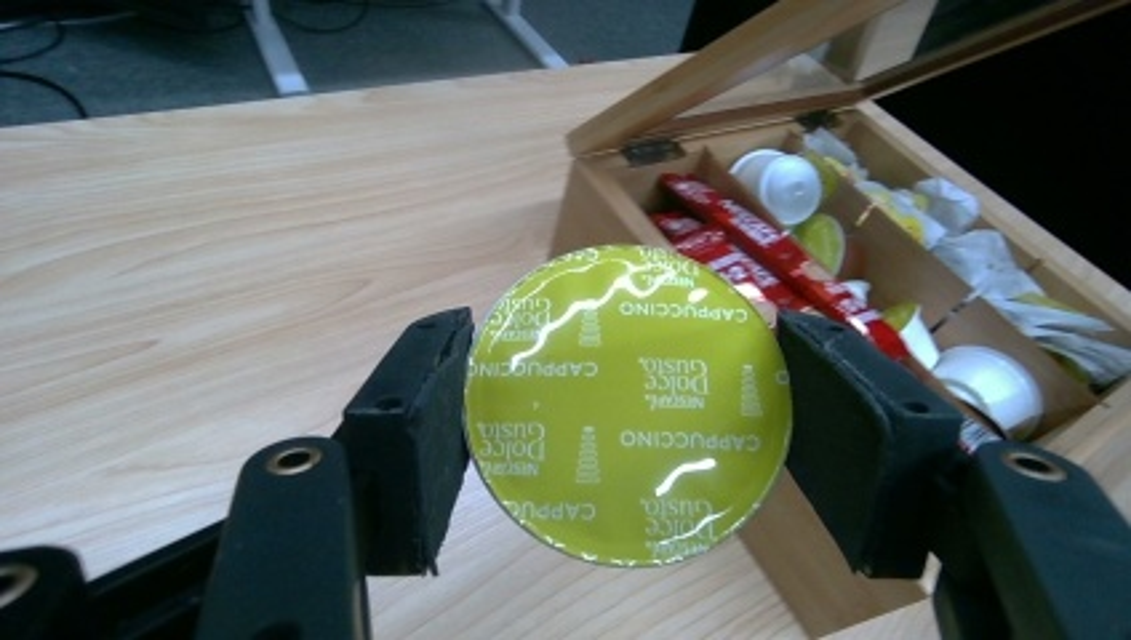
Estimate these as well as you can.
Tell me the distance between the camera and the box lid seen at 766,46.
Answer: 18.4 cm
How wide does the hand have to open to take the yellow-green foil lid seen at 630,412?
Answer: 4.6 cm
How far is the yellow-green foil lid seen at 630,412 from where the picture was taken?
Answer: 8.0 cm
